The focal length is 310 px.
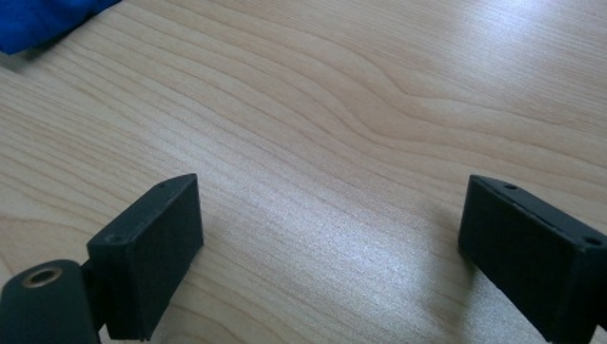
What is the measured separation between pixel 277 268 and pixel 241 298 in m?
0.014

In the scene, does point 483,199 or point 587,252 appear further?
point 483,199

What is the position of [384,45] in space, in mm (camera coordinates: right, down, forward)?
(38, -59, 143)

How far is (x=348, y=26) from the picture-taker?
149 mm

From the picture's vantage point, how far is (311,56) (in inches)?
5.50

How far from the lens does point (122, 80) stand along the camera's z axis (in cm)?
13.3

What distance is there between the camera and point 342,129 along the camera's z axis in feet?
0.397

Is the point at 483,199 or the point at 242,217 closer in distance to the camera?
the point at 483,199

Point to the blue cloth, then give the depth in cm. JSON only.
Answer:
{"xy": [39, 22], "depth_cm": 13.3}

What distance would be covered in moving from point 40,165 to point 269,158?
85 mm

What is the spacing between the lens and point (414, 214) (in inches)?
4.13

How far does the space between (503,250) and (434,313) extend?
2.9 centimetres

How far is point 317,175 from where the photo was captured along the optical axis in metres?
0.112

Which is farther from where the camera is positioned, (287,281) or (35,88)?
(35,88)

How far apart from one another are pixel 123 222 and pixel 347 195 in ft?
0.228

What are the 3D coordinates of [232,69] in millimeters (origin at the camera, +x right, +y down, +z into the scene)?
(-31, -45, 136)

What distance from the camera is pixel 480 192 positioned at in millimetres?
81

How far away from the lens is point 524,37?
0.145 meters
